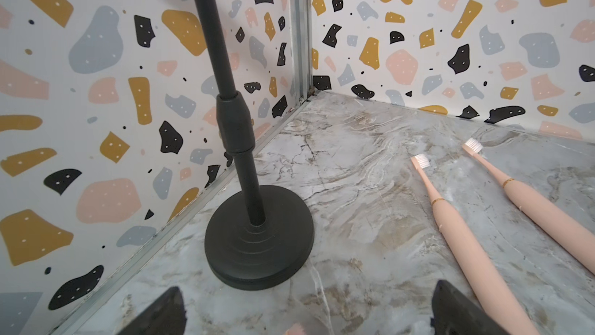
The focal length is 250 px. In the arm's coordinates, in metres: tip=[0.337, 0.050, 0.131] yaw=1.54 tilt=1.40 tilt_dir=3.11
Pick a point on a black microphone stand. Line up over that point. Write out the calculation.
Black microphone stand: at (258, 237)
Spot straight below the gripper: below the picture
Error right in the picture: about -0.049 m
Error up in the picture: about 0.105 m
Picture right, in the arm's axes = (cos(yaw), sin(yaw)) = (cos(1.54), sin(1.54)) = (0.031, 1.000)
Picture up, in the arm's axes = (-sin(yaw), cos(yaw)) = (-1.000, 0.031)
Move = error right * picture right + error up * picture up = -0.049 * (0.031, 1.000) + 0.105 * (-1.000, 0.031) = (-0.107, -0.046) m
New position = tip + move = (0.337, 0.050) + (-0.107, -0.046) = (0.230, 0.004) m
Distance to move = sqrt((-0.107)^2 + (-0.046)^2) = 0.116 m
Lined up before the move (within 0.02 m)? 0.116 >= 0.02, so no
